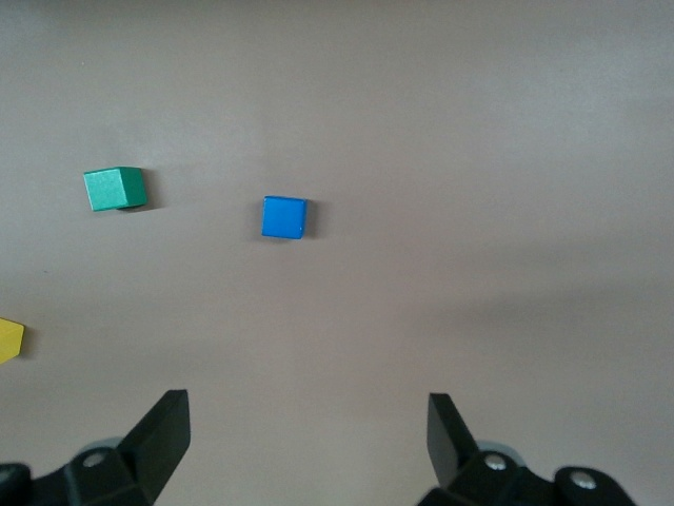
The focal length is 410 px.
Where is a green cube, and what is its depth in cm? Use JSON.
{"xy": [116, 187], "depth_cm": 50.3}
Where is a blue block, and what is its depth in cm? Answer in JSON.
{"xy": [284, 213], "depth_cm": 50.9}
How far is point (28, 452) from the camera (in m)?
0.63
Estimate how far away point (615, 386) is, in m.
0.58
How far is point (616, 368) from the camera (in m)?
0.57
